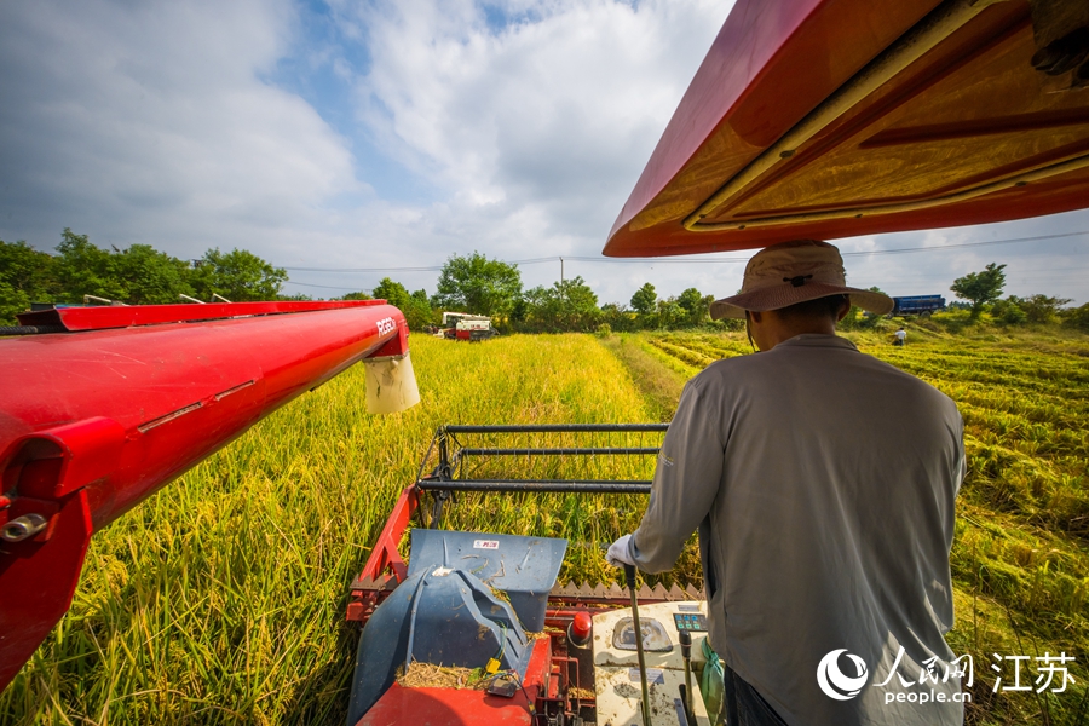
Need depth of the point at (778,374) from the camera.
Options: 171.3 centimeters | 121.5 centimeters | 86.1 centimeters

86.1 centimeters

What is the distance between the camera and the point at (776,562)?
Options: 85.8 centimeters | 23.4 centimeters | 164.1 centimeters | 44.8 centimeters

85.8 centimeters

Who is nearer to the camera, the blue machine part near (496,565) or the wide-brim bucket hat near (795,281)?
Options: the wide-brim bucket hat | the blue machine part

the wide-brim bucket hat

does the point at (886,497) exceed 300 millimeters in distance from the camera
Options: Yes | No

Yes

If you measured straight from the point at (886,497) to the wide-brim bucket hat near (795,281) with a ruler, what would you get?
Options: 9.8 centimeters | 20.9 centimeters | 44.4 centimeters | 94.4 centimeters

44.4 centimeters

